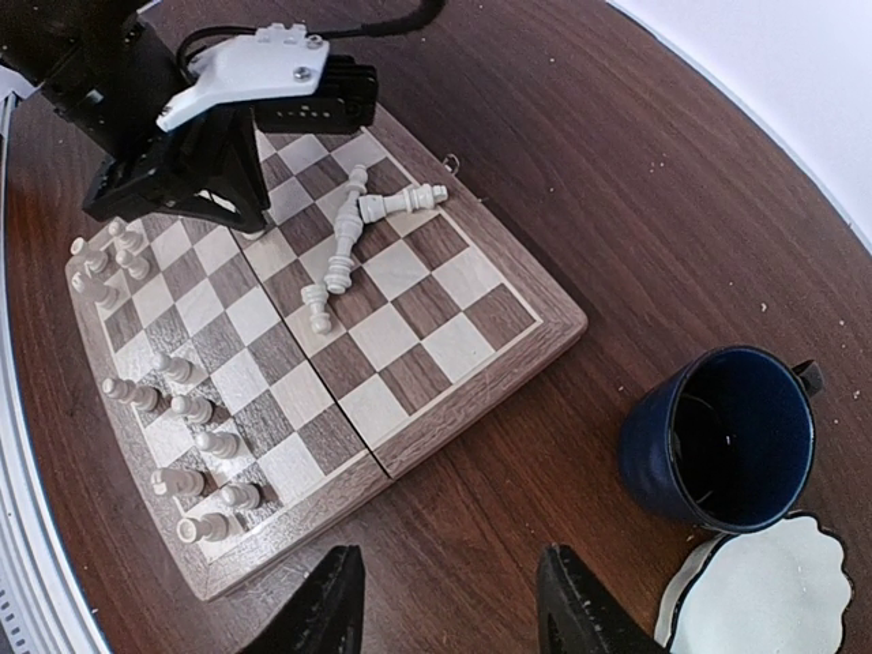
1. Is the pawn at (198, 409) positioned less than 40 cm from the arm's fingertips?
Yes.
2. Measure the gap from the fingertips to the dark blue mug. Use a full sentence.
Measured from the fingertips, the dark blue mug is 22.8 cm away.
3. What translation, sideways and vertical only, points the jaws at the white scalloped bowl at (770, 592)? Use a full sentence.
The horizontal and vertical correction to target the white scalloped bowl is 19.4 cm right and 14.0 cm down.
4. Tell me the gap between the fingertips and the board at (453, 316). Use a full sentence.
Measured at the fingertips, my distance to the board is 18.1 cm.
5. Looking down the gripper's axis, how far ahead of the tips is the white scalloped bowl? Use a full sentence.
The axial distance from the jaws to the white scalloped bowl is 5.4 cm.
